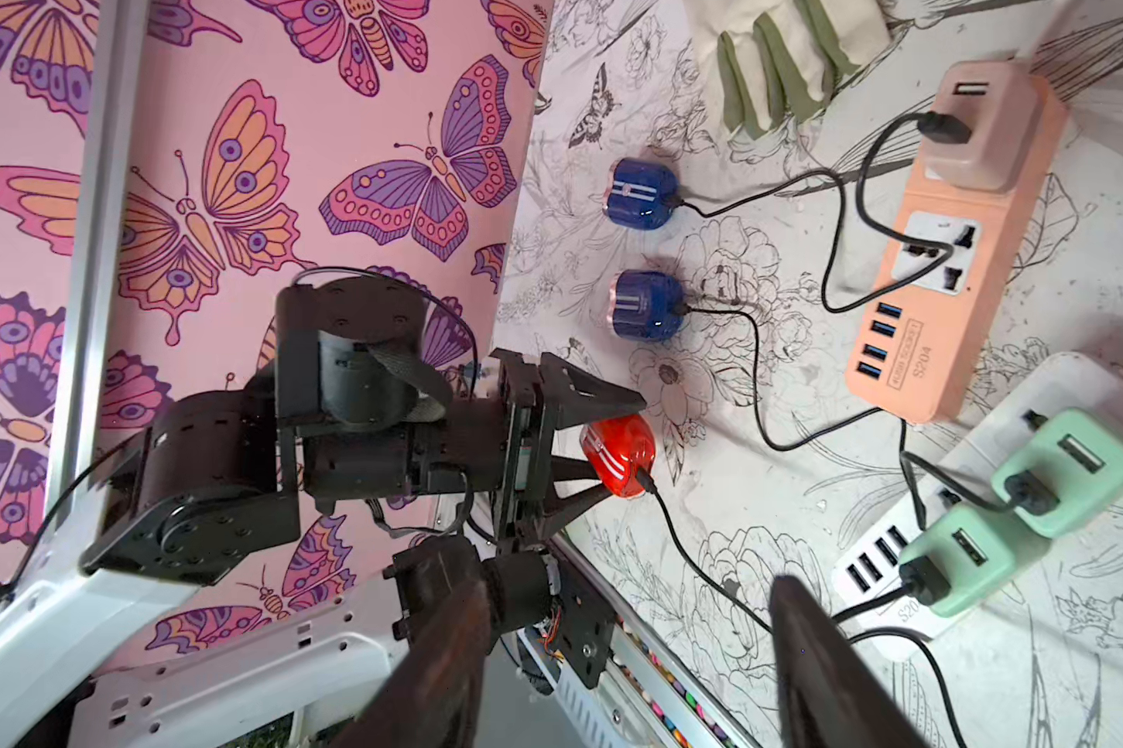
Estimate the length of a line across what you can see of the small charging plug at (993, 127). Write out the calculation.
True size ≈ 4.3 cm
Opposite edges: (932, 107), (1030, 139)
Size in the image = √((1030 - 932)² + (139 - 107)²) = 103 px
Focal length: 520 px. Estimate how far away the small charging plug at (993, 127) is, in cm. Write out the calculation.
Depth = focal length × true size / size in the image = 520 × 4.3 / 103 = 21.7 cm
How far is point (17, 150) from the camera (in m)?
0.47
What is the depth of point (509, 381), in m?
0.33
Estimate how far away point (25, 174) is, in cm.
48.1
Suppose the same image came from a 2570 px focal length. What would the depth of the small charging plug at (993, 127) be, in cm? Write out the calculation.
Depth = focal length × true size / size in the image = 2570 × 4.3 / 103 = 107.3 cm
